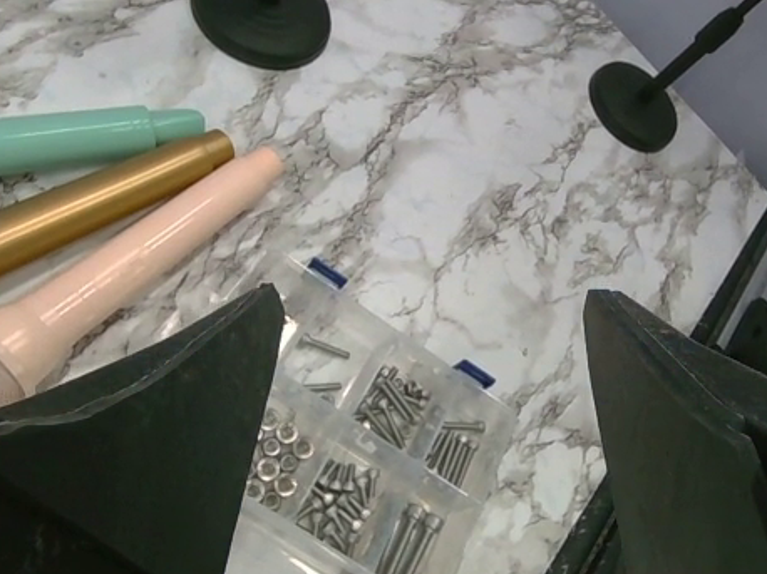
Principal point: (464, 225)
**Question:** What translation, in inches, carries the fingertip point onto the green microphone? Express it along the camera axes: x right, y down, z forward.
**Answer:** (-10.0, -2.5, 8.7)

